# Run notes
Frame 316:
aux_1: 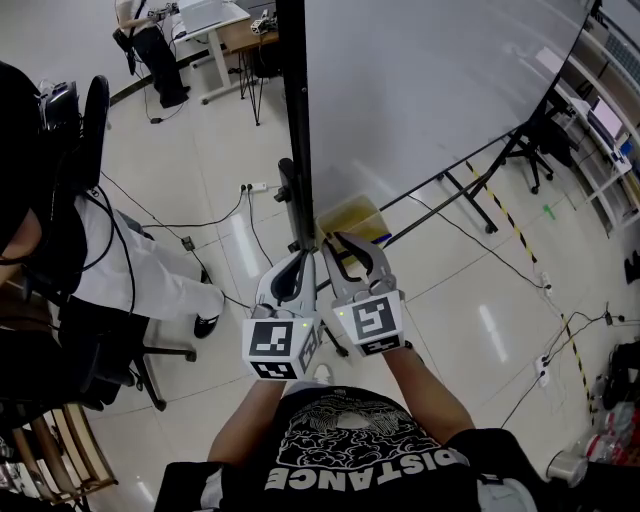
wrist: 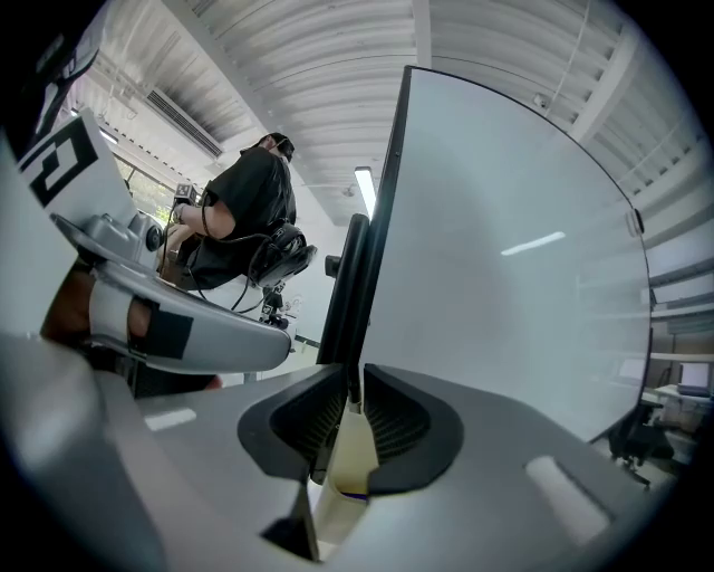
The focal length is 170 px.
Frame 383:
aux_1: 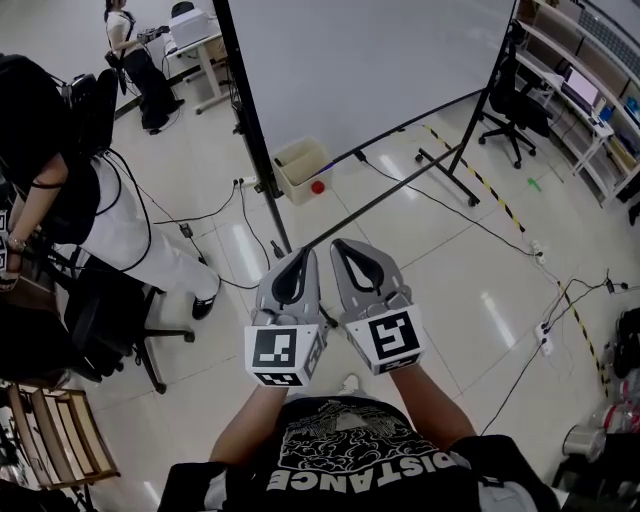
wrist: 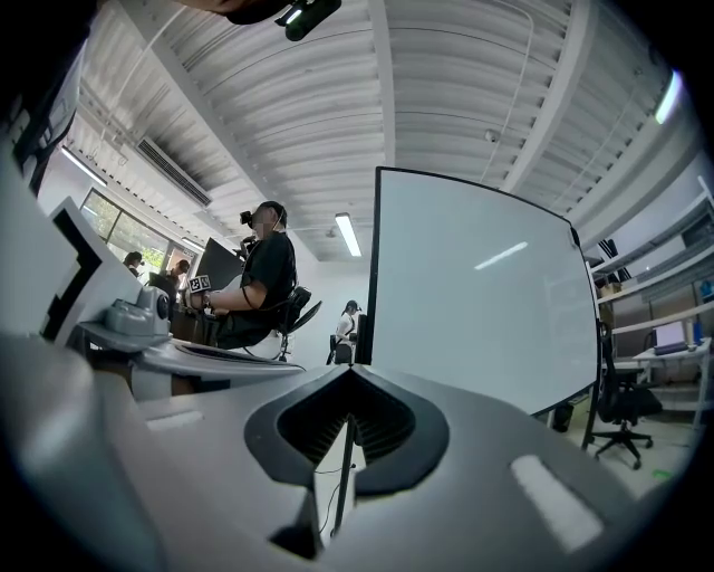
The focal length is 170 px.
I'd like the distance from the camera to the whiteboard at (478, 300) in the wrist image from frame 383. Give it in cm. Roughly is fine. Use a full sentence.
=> The whiteboard at (478, 300) in the wrist image from frame 383 has a depth from the camera of 42 cm.
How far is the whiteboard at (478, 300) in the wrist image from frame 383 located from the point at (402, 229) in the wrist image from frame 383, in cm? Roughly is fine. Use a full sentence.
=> distance from the whiteboard at (478, 300) in the wrist image from frame 383 to the point at (402, 229) in the wrist image from frame 383 is roughly 31 cm
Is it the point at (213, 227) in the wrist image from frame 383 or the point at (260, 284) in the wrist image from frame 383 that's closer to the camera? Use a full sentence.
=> When the point at (213, 227) in the wrist image from frame 383 and the point at (260, 284) in the wrist image from frame 383 are compared by distance to the camera, the closer is the point at (260, 284) in the wrist image from frame 383.
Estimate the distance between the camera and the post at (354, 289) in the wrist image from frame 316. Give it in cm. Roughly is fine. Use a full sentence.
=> In camera coordinates, the post at (354, 289) in the wrist image from frame 316 has a depth of 16 cm.
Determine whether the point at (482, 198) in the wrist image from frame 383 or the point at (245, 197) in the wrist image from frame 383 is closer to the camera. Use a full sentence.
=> Out of the point at (482, 198) in the wrist image from frame 383 and the point at (245, 197) in the wrist image from frame 383, closest to the camera is the point at (482, 198) in the wrist image from frame 383.
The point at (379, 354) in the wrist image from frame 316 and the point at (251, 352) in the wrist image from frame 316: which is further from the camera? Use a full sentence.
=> Measured from the camera, the farther of the point at (379, 354) in the wrist image from frame 316 and the point at (251, 352) in the wrist image from frame 316 is the point at (379, 354) in the wrist image from frame 316.
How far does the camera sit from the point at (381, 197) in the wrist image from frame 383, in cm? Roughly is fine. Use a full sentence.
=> Relative to the camera, the point at (381, 197) in the wrist image from frame 383 sits at a depth of 53 cm.
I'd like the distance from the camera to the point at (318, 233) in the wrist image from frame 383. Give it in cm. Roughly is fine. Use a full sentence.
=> The point at (318, 233) in the wrist image from frame 383 lies at roughly 306 cm from the camera.
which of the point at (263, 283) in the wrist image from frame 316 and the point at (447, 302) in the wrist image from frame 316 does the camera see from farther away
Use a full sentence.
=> Between the point at (447, 302) in the wrist image from frame 316 and the point at (263, 283) in the wrist image from frame 316, the one that lies farther from the camera is the point at (263, 283) in the wrist image from frame 316.
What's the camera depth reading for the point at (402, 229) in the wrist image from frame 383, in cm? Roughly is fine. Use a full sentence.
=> The z-distance from the camera to the point at (402, 229) in the wrist image from frame 383 is 49 cm.
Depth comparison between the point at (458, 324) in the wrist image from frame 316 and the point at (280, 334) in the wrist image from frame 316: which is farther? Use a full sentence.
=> Between the point at (280, 334) in the wrist image from frame 316 and the point at (458, 324) in the wrist image from frame 316, the one that lies farther from the camera is the point at (458, 324) in the wrist image from frame 316.
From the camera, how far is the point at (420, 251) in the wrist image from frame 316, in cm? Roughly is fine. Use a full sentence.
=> The point at (420, 251) in the wrist image from frame 316 has a depth from the camera of 17 cm.
